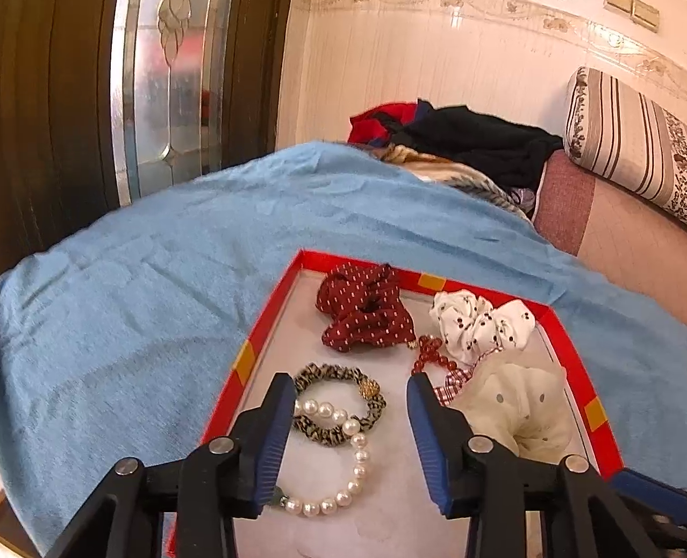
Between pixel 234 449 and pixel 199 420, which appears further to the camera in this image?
pixel 199 420

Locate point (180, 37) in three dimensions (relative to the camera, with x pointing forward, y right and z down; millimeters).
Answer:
(614, -428, -639)

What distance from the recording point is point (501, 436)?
127mm

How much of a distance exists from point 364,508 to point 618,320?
1.381ft

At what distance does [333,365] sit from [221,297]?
12.4 centimetres

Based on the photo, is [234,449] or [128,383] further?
[128,383]

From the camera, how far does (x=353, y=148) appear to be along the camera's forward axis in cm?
65.2

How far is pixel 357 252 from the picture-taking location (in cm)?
38.3

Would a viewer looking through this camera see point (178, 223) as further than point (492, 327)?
Yes

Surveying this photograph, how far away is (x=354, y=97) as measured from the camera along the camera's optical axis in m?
0.967

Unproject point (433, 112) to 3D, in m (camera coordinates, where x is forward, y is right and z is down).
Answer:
(0.735, 0.222, -0.421)

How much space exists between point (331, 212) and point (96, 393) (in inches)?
14.87

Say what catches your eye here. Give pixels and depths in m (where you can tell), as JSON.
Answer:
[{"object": "pearl bracelet", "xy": [350, 452]}, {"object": "dark red dotted scrunchie", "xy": [366, 307], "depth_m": 0.247}, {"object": "red bead bracelet", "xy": [430, 353]}, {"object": "leopard-print hair tie", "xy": [338, 403]}]

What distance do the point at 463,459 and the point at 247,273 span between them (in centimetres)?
27.6

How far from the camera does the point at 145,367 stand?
0.655 ft

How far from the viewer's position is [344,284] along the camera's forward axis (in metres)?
0.255

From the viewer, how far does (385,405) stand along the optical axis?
195mm

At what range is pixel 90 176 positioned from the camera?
57.6 centimetres
